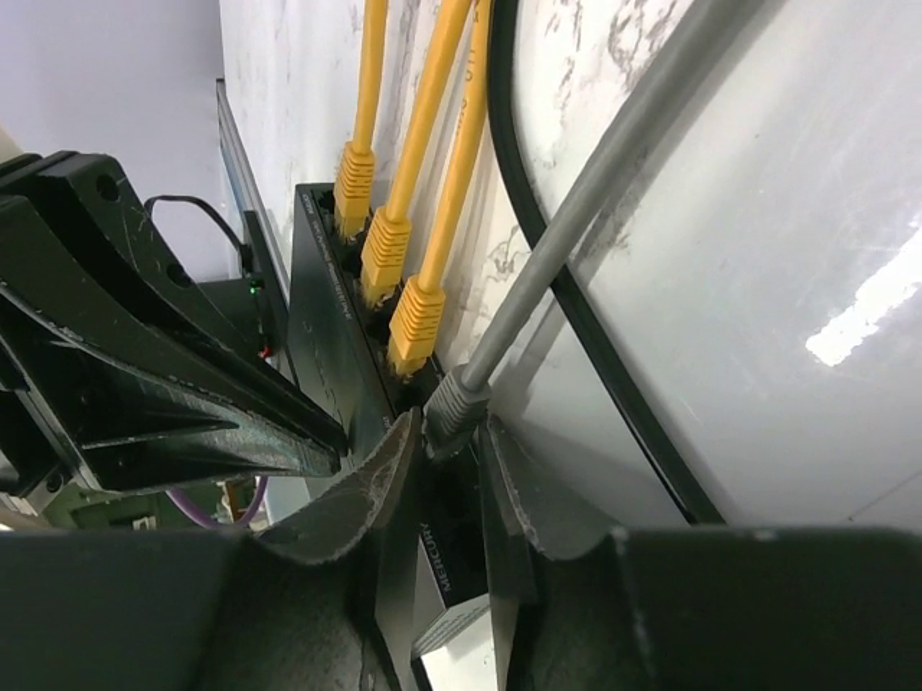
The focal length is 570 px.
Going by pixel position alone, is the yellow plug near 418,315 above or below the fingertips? above
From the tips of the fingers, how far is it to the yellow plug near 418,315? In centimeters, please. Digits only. 3.0
